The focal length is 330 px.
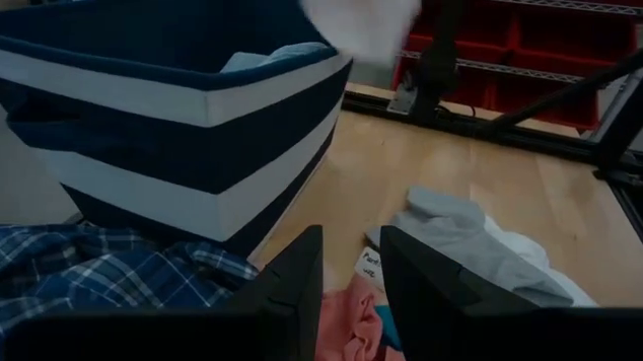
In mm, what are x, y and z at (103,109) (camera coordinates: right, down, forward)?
(-159, -52, 240)

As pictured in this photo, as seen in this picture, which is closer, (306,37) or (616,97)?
(306,37)

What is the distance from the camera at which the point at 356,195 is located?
0.52 m

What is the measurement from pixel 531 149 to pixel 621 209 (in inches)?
7.47

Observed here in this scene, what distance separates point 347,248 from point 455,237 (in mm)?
154

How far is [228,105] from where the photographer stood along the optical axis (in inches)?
8.82

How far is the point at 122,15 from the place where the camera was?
1.258ft

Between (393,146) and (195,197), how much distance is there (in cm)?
46.2

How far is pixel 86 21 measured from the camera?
34.3 centimetres

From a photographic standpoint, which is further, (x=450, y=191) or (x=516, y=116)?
(x=516, y=116)

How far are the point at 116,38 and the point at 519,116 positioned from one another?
2.368ft

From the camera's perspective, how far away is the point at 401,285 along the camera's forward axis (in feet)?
0.28

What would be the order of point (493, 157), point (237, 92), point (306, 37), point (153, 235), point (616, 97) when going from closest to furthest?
point (237, 92)
point (153, 235)
point (306, 37)
point (493, 157)
point (616, 97)

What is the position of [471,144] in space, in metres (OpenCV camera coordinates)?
(0.313, -0.075, 0.686)

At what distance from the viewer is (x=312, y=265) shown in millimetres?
76

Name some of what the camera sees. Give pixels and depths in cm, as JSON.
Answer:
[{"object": "bin", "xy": [169, 132], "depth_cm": 23.3}]

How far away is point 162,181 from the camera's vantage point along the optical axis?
273 millimetres

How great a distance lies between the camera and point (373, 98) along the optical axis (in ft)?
2.63
